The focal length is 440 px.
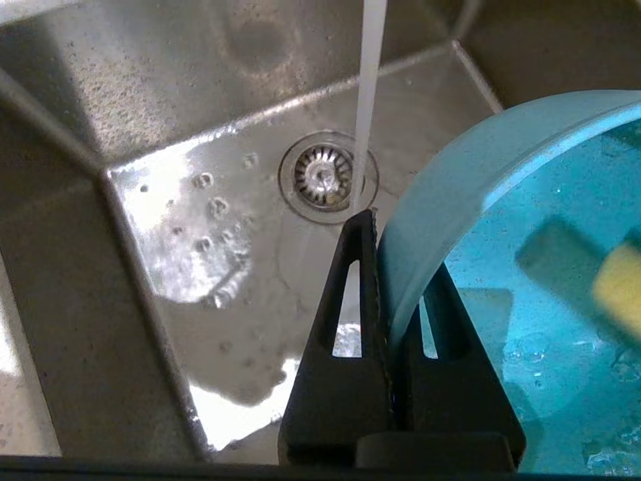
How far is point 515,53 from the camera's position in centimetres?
47.6

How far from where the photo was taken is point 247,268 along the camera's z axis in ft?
1.59

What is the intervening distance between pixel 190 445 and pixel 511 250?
37.1 cm

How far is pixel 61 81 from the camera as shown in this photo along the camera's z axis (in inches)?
14.79

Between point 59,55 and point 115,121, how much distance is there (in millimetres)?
93

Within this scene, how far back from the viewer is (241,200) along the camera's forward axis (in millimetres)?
504

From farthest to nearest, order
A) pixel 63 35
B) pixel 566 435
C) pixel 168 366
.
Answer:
pixel 168 366, pixel 63 35, pixel 566 435

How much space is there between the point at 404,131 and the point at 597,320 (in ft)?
1.38

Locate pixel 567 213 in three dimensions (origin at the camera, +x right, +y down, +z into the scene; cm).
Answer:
(8.2, -0.9, 14.2)

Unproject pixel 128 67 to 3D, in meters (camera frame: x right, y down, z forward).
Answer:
(-0.167, -0.151, 0.391)

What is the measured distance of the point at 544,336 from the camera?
0.15m

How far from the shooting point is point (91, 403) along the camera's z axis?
0.933 feet

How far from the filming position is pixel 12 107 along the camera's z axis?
359 millimetres

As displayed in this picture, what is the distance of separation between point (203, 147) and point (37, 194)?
20.7 centimetres

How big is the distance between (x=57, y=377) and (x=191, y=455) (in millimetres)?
187

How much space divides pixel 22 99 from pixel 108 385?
0.24 m

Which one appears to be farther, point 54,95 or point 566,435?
point 54,95

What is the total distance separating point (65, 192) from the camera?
1.287ft

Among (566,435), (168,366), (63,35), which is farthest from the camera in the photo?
(168,366)

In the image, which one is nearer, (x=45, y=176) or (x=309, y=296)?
(x=45, y=176)

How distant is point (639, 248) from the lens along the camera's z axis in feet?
0.46

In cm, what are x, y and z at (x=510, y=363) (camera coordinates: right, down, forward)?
(6.9, 4.5, 15.5)

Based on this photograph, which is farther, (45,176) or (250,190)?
(250,190)
